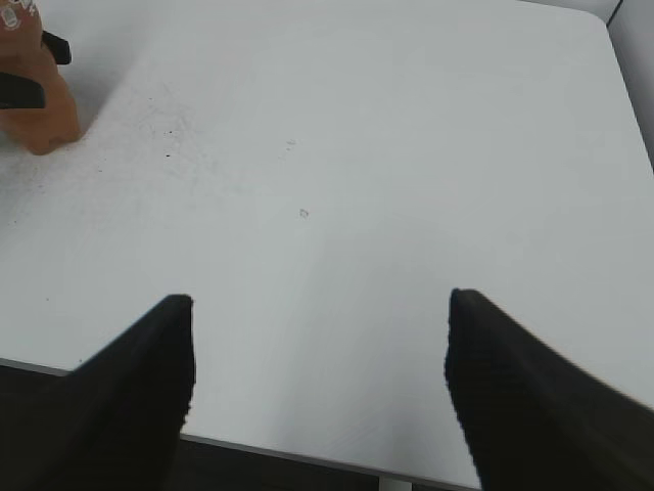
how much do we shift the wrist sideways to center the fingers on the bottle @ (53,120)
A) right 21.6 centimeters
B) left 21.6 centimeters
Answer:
B
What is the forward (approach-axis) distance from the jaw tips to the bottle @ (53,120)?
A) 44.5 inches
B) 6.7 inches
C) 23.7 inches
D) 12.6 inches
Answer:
D
